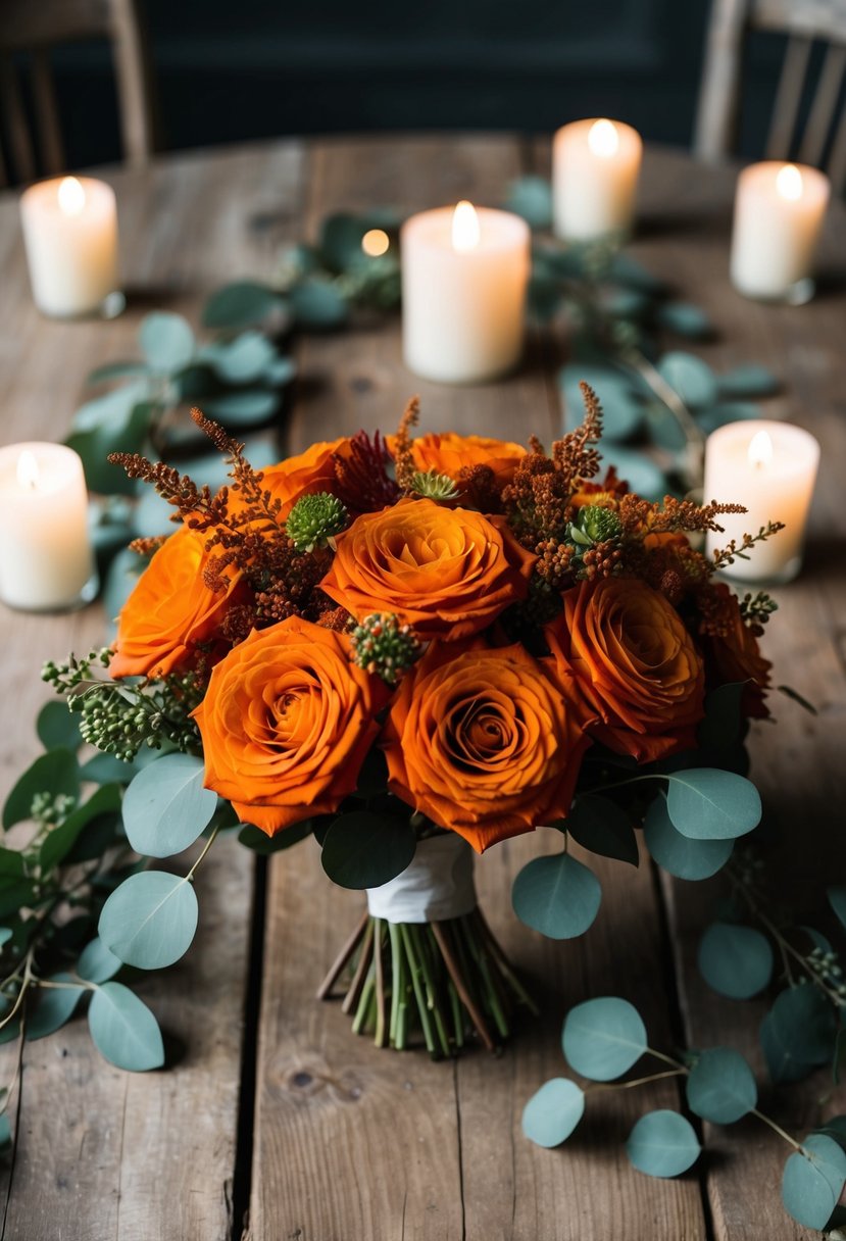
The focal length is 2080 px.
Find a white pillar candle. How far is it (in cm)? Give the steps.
Position in the image: (463, 292)
Endpoints: (458, 383), (469, 204)
Size in pixels = √((469 − 458)² + (383 − 204)²) = 179 px
Actual size ≈ 12.3 cm
Distance = focal length × actual size ÷ size in pixels = 2080 × 12.3 ÷ 179 = 142.9 cm
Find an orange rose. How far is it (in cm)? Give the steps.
Position in the image: (288, 724)
Endpoints: (258, 826), (315, 625)
Size in pixels = √((315 − 258)² + (826 − 625)²) = 209 px
Actual size ≈ 8.2 cm
Distance = focal length × actual size ÷ size in pixels = 2080 × 8.2 ÷ 209 = 81.6 cm
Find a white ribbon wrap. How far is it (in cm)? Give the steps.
Position in the image: (430, 884)
Endpoints: (375, 917), (473, 856)
Size in pixels = √((473 − 375)² + (917 − 856)²) = 115 px
Actual size ≈ 5.1 cm
Distance = focal length × actual size ÷ size in pixels = 2080 × 5.1 ÷ 115 = 92.2 cm
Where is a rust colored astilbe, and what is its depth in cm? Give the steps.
Position in the image: (241, 536)
Endpoints: (139, 454), (308, 618)
Size in pixels = √((308 − 139)² + (618 − 454)²) = 235 px
Actual size ≈ 9.8 cm
Distance = focal length × actual size ÷ size in pixels = 2080 × 9.8 ÷ 235 = 86.7 cm
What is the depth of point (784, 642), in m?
1.207
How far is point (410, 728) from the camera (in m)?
0.815
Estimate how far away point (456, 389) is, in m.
1.452
